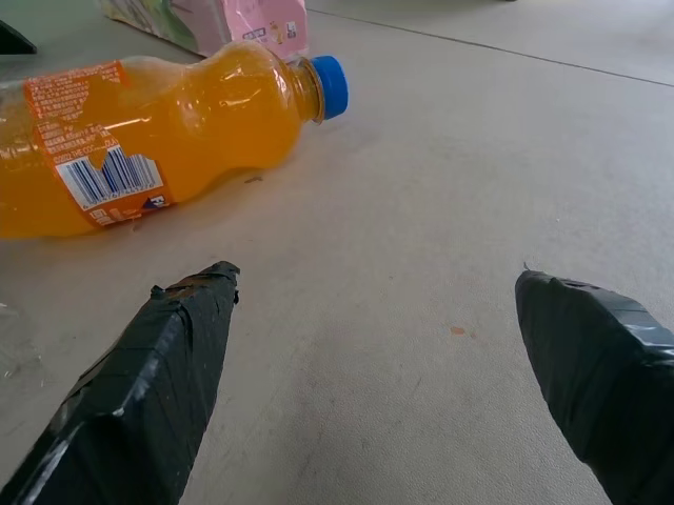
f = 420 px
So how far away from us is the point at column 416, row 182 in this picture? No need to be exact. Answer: 20 cm
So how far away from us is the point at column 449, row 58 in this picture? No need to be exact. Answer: 30 cm
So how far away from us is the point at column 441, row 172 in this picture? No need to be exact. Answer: 20 cm
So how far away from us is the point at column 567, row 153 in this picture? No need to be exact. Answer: 21 cm
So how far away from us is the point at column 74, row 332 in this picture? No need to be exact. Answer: 15 cm
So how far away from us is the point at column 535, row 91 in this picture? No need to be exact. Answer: 26 cm
